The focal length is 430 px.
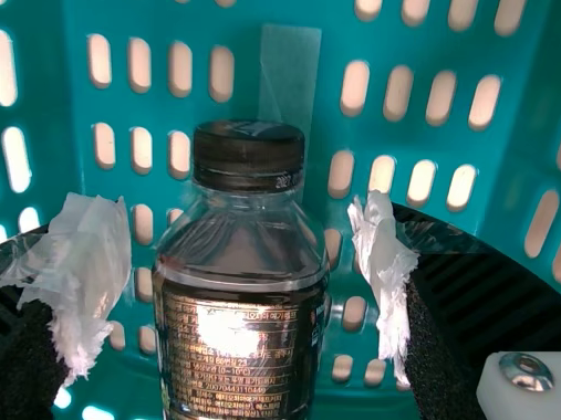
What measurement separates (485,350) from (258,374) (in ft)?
0.308

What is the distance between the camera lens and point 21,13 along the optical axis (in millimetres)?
159

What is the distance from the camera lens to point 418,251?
0.102m

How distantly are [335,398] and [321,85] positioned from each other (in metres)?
0.172

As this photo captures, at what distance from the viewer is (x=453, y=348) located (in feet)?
0.254

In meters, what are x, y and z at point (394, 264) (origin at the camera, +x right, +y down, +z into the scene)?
(0.026, 0.013, 0.100)

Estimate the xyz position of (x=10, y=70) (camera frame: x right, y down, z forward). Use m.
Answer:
(-0.102, -0.053, 0.160)

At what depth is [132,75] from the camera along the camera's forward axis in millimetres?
186

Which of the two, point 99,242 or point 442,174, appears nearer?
point 99,242

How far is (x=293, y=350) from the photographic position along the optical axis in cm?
15.2

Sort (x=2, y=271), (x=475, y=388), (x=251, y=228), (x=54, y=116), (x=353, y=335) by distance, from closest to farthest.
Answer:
1. (x=475, y=388)
2. (x=2, y=271)
3. (x=251, y=228)
4. (x=54, y=116)
5. (x=353, y=335)

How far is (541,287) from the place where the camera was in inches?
3.52

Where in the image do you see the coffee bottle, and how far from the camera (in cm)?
(240,366), 15.1 cm

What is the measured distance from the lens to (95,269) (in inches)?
4.20

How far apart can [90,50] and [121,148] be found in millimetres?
44

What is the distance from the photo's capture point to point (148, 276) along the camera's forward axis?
0.745 ft

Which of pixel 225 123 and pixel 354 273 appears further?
pixel 354 273

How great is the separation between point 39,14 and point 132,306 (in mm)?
147
